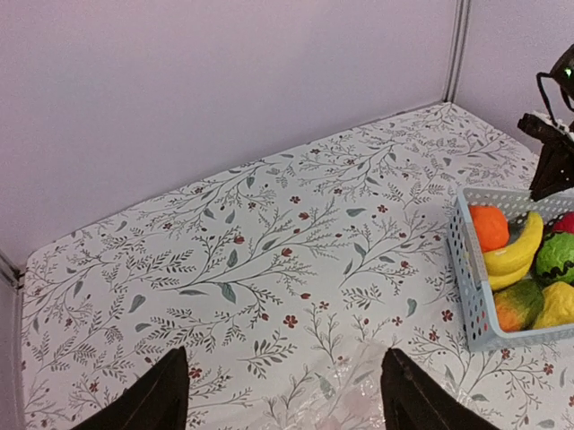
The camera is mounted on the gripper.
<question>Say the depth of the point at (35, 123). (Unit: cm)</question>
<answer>34.1cm</answer>
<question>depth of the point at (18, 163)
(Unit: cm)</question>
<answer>35.3cm</answer>
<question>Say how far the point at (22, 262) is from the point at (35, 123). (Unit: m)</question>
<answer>0.289m</answer>
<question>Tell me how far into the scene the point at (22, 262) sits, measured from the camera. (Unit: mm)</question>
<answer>441mm</answer>
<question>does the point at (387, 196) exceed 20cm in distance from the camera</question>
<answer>yes</answer>
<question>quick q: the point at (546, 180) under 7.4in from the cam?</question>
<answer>no</answer>
